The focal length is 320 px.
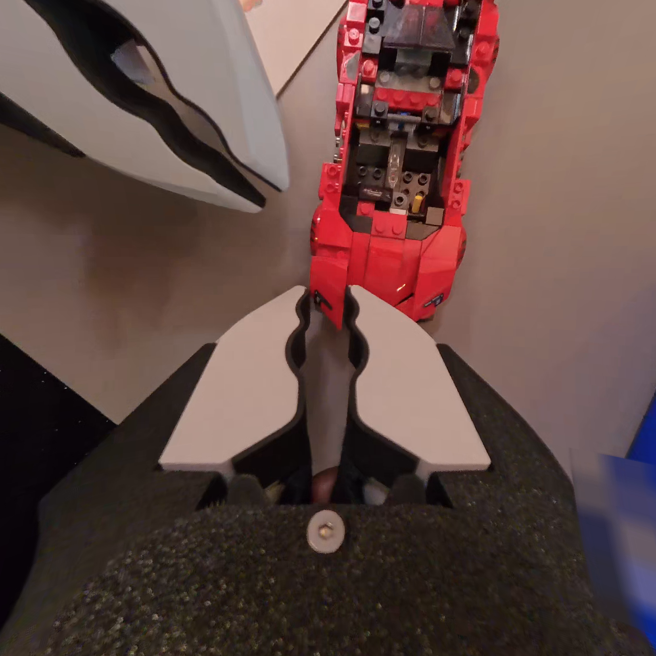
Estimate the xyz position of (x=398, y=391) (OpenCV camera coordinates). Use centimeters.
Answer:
(1.8, 1.5, 8.0)

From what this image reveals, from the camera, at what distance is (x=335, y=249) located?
14.9 cm

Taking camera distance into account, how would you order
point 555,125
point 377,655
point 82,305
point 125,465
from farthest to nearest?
point 82,305 → point 555,125 → point 125,465 → point 377,655

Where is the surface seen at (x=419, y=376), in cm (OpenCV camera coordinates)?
(2.4, 1.2, 8.5)

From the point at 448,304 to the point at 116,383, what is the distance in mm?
194

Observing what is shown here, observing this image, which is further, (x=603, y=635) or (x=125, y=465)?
(x=125, y=465)

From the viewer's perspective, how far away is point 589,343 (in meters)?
0.170

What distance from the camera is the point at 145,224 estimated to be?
7.00 inches

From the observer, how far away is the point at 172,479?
0.206 ft

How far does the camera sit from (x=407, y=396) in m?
0.079

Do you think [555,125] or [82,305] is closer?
[555,125]

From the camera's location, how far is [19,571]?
203mm

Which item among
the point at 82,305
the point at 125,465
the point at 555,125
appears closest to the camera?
the point at 125,465

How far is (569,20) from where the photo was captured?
0.152 m

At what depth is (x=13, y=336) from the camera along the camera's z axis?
18.9 centimetres

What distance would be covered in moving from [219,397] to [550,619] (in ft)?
0.225

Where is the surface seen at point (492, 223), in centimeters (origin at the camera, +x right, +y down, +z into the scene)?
(8.8, -5.7, 16.6)

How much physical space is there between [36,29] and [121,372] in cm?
15.7

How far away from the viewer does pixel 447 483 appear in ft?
0.204

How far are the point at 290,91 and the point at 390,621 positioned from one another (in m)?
0.207

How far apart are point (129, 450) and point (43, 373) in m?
0.177

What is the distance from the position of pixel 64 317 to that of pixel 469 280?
230 mm

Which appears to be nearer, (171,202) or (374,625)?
(374,625)
